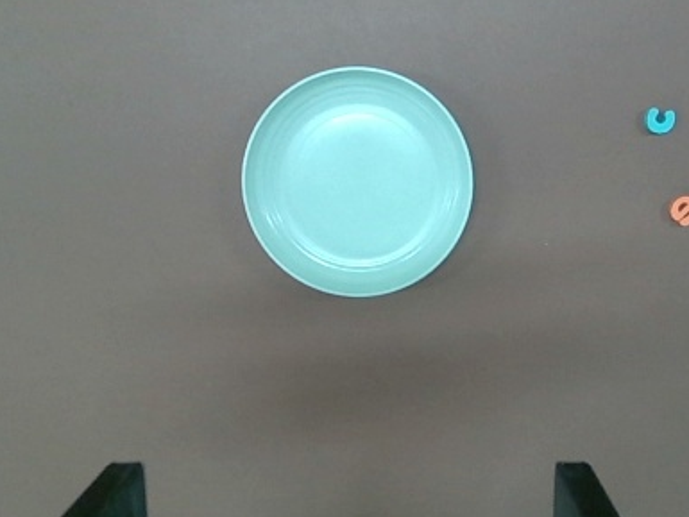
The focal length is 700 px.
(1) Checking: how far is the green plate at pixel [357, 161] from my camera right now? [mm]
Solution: ~606mm
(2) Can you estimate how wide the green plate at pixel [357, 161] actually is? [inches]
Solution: ~7.7in
